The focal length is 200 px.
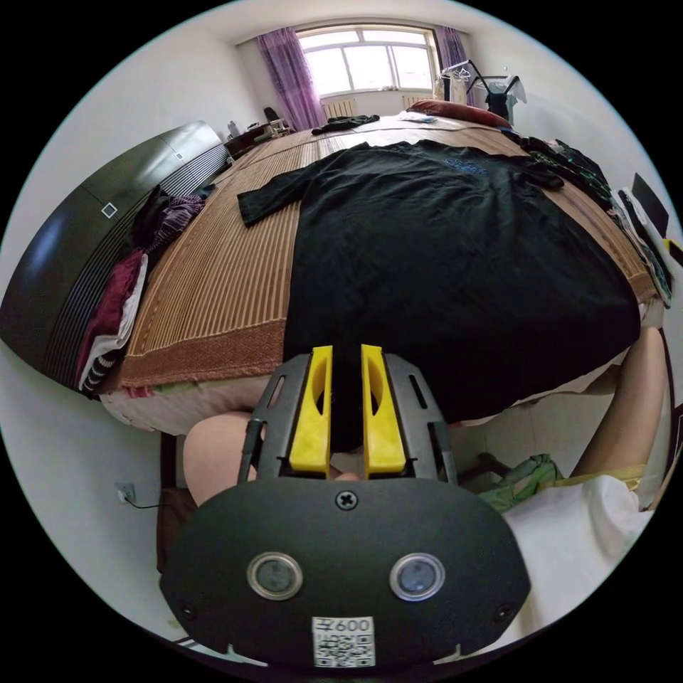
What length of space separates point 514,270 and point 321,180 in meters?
0.440

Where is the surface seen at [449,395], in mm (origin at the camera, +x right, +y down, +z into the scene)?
(117, 53, 200)

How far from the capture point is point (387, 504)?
4.5 centimetres

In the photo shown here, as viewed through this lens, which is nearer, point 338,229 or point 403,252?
point 403,252

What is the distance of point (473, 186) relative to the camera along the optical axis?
29.1 centimetres

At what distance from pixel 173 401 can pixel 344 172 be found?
62.0cm

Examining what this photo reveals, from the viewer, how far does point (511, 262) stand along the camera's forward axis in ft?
0.656

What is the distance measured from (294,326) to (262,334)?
48mm

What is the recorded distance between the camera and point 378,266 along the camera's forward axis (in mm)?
239

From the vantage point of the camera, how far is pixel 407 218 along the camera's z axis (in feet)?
0.886

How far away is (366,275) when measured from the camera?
0.775 feet

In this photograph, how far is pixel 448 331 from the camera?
190 mm

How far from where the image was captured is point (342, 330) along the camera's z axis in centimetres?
21.1

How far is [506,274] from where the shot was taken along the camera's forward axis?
195 millimetres

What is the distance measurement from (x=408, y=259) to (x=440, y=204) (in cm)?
16.2

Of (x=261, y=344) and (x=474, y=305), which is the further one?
(x=261, y=344)

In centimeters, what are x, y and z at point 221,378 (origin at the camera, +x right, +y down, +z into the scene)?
(-15.4, 3.9, 22.2)

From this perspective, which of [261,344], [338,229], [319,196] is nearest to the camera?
[261,344]

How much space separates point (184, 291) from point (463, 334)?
19.01 inches

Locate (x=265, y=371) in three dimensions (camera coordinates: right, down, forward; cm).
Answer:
(-8.8, 2.6, 21.3)

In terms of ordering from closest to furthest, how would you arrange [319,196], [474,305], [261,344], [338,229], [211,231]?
[474,305], [261,344], [338,229], [319,196], [211,231]

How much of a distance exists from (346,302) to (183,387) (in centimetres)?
26.7

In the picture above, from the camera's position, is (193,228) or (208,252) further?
(193,228)
